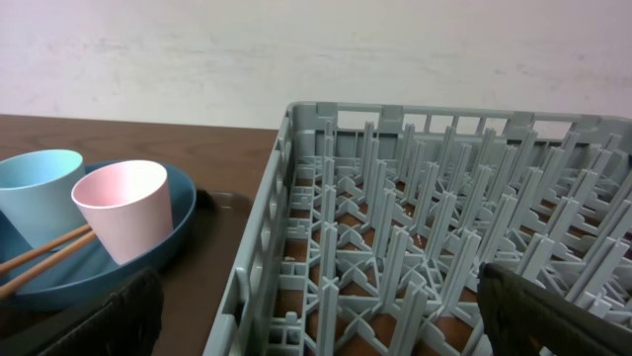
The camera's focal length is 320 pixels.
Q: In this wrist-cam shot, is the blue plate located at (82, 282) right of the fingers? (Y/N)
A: N
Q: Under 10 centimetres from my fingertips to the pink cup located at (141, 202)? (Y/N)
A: N
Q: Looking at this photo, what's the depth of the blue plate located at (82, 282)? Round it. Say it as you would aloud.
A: twenty-four centimetres
